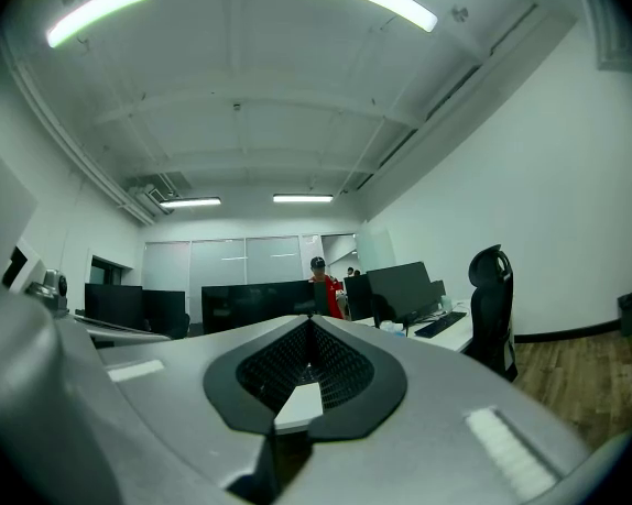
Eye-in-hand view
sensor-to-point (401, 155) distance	2.6 m
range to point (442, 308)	1.3 m
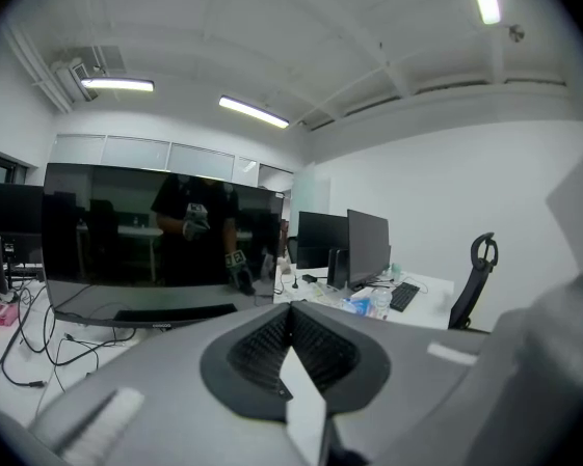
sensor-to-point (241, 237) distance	0.4 m
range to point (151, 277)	0.3 m
